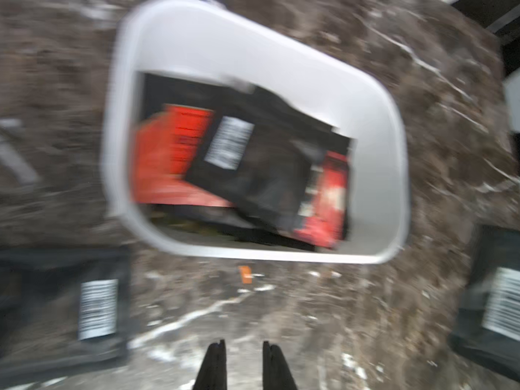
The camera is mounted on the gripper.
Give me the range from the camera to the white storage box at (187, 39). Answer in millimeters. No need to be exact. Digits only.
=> 200
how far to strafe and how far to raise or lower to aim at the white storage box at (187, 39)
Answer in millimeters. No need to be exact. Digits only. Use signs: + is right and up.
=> -51, 116
